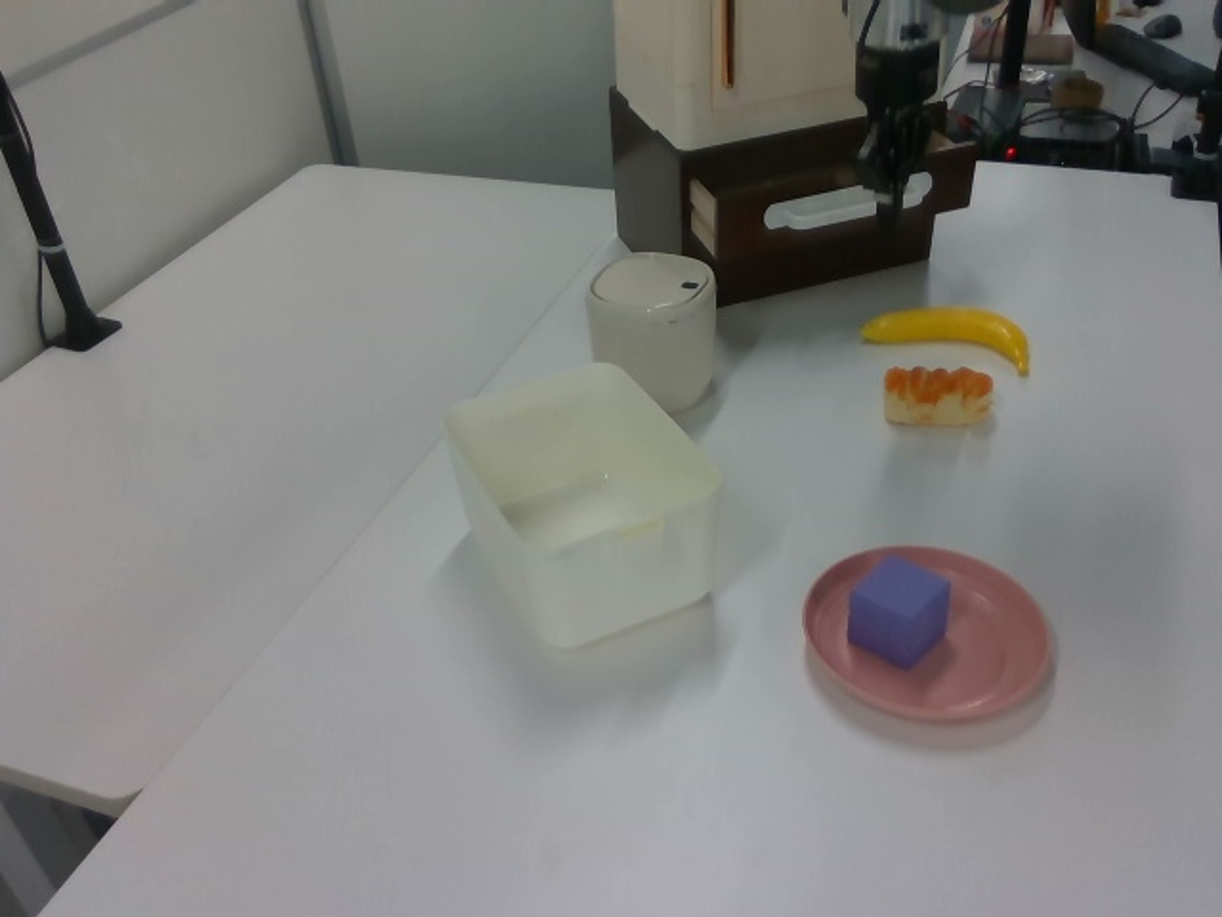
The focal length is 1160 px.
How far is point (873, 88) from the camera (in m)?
1.067
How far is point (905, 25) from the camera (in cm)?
101.7
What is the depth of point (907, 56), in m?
1.048
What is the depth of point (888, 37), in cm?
102.7
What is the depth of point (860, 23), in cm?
103.9
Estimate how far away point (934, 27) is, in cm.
102.5
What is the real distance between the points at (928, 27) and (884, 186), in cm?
15.0
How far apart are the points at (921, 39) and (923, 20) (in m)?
0.016
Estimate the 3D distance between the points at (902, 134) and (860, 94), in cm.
5.4
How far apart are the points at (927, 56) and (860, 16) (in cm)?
7.0
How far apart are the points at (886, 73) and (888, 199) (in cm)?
13.2
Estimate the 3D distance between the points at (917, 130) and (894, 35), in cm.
11.4
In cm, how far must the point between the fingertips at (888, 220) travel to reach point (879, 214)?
1.8
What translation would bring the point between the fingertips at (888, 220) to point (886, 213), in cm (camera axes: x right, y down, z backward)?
-0.6, -0.4, 1.9
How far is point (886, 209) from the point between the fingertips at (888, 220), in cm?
2.3
